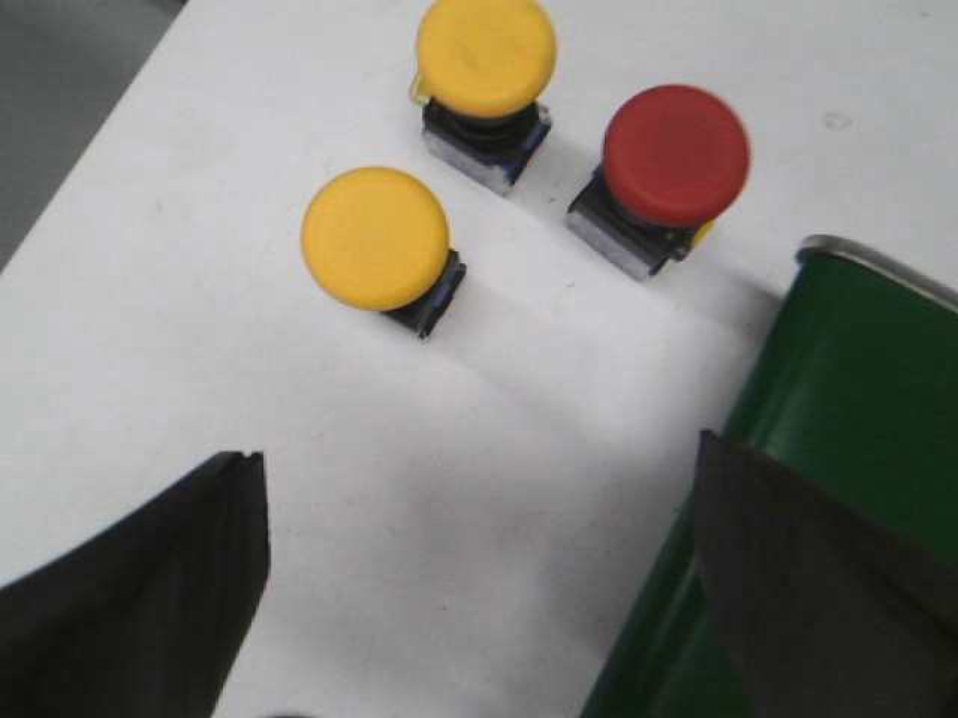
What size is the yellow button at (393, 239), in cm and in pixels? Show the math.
Actual size ≈ 3.7 cm
Edges: (303, 239), (448, 239)
Size in the image = 448 - 303 = 145 px
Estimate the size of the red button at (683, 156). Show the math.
Actual size ≈ 3.7 cm
Edges: (603, 156), (749, 156)
Size in the image = 749 - 603 = 146 px
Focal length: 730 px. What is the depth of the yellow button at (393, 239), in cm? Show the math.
Distance = focal length * actual size / size in the image = 730 * 3.7 / 145 = 18.6 cm
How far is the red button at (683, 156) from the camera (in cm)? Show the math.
Distance = focal length * actual size / size in the image = 730 * 3.7 / 146 = 18.5 cm
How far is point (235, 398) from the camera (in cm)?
25.8
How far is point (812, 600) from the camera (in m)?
0.084
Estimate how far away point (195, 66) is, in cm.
27.7
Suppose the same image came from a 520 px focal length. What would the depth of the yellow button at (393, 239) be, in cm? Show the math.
Distance = focal length * actual size / size in the image = 520 * 3.7 / 145 = 13.3 cm
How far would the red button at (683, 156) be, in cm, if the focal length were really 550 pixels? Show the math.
Distance = focal length * actual size / size in the image = 550 * 3.7 / 146 = 13.9 cm
